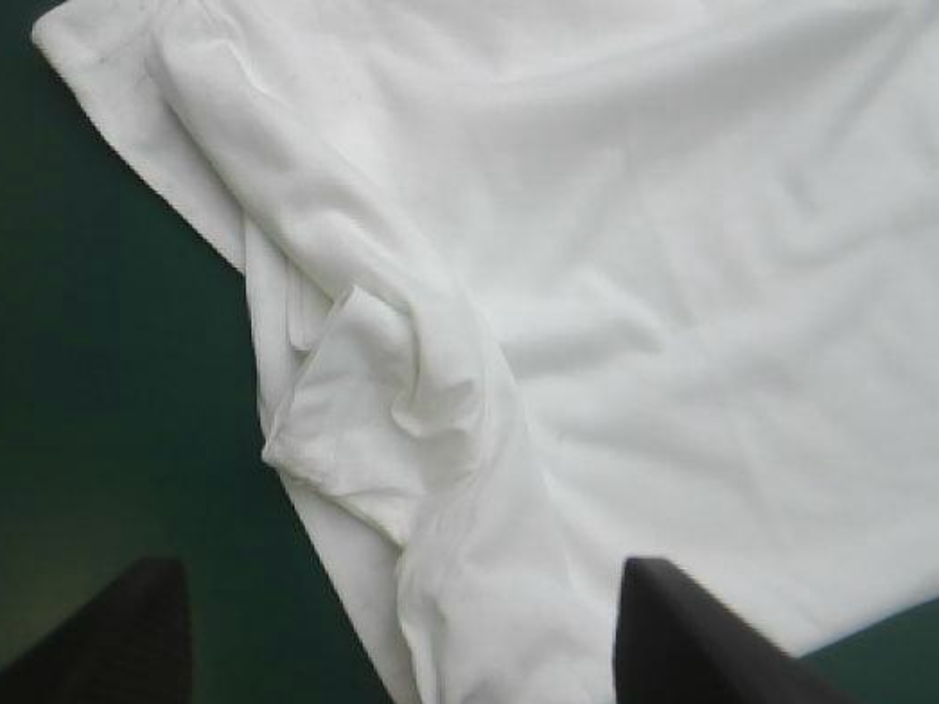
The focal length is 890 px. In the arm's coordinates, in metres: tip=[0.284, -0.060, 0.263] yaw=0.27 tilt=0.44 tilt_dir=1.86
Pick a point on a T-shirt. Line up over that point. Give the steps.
T-shirt: at (613, 277)
Where the gripper would land: (411, 520)
Offset right in the picture ≈ 0.072 m
Offset up in the picture ≈ 0.082 m
Picture right, in the arm's axes = (cos(yaw), sin(yaw)) = (cos(0.27), sin(0.27)) = (0.964, 0.267)
Picture up, in the arm's axes = (-sin(yaw), cos(yaw)) = (-0.267, 0.964)
Move = offset right × picture right + offset up × picture up = 0.072 × (0.964, 0.267) + 0.082 × (-0.267, 0.964) = (0.048, 0.098) m
New position = tip + move = (0.284, -0.060) + (0.048, 0.098) = (0.332, 0.038) m
Length of the move = √(0.048² + 0.098²) = 0.109 m
Lined up already (within 0.02 m)? 0.109 ≥ 0.02, so no
